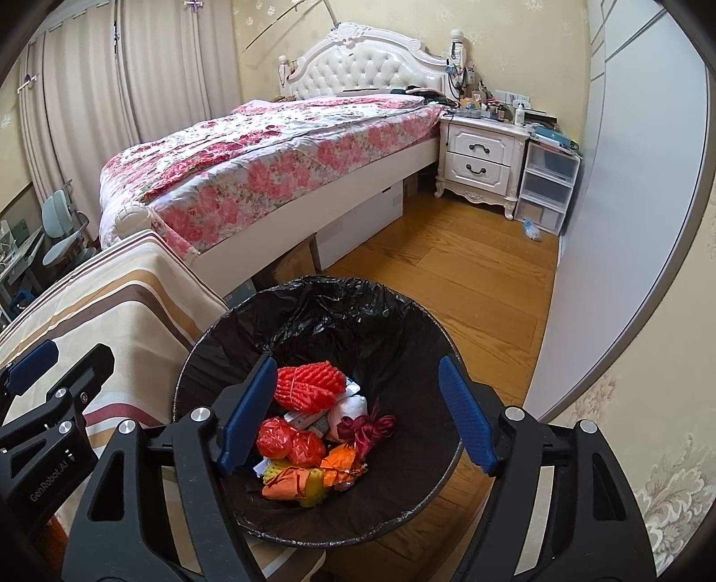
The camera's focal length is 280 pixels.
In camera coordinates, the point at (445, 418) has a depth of 0.200 m.
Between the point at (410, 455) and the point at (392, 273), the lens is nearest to the point at (410, 455).
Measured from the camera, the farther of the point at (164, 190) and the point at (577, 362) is the point at (164, 190).
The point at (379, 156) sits 1.095 m from the camera.
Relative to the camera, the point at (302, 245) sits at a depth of 1.008 m.
